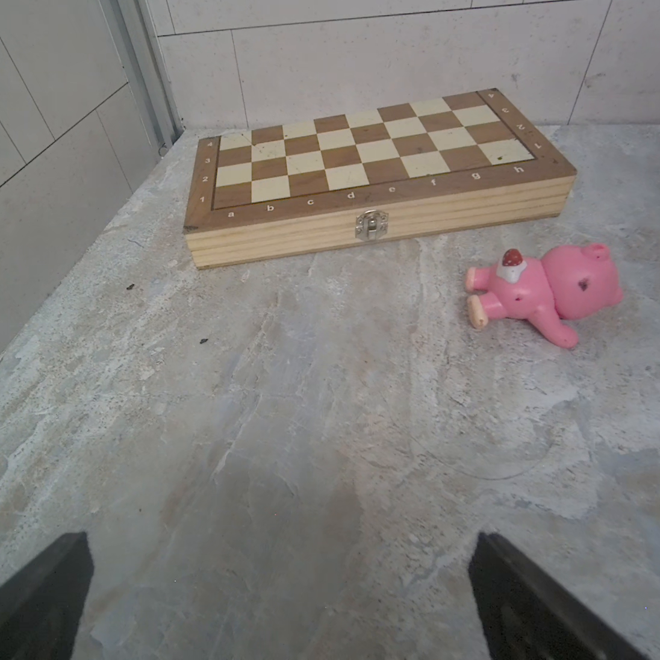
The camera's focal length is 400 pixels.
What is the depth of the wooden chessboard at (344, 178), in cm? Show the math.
Real size ≈ 23.8 cm
Edge pixels: (189, 202), (554, 147)
Apparent size = √((554 - 189)² + (202 - 147)²) = 369 px
Distance = focal length × real size / apparent size = 400 × 23.8 / 369 = 25.8 cm
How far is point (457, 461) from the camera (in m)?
0.17
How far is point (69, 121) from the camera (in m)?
0.36
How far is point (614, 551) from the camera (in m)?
0.14
